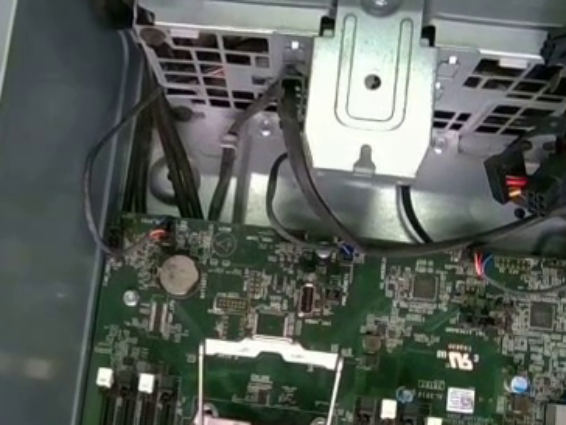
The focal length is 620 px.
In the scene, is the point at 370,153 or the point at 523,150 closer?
the point at 370,153

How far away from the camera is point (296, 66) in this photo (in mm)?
274

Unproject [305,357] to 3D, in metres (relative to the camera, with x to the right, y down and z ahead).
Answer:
(0.011, 0.072, 0.302)

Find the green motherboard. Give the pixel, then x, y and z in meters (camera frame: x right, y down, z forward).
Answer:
(495,361), at (0.104, 0.074, 0.302)

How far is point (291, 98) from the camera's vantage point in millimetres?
260

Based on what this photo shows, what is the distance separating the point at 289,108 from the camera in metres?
0.26

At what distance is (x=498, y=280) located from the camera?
0.31 metres

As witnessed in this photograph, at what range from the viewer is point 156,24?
0.25 meters

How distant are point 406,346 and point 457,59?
0.14 m

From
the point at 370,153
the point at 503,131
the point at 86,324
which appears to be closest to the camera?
the point at 370,153

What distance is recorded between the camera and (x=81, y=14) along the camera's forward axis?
0.820 ft

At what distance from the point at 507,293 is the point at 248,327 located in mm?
130

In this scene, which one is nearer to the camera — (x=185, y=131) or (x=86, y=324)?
(x=86, y=324)

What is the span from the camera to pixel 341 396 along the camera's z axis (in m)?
0.30

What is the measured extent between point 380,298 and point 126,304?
0.421 feet

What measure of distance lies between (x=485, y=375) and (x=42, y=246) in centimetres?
21.5

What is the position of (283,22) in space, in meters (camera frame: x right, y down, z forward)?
(0.000, -0.075, 0.253)

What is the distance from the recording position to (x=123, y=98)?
32.1cm
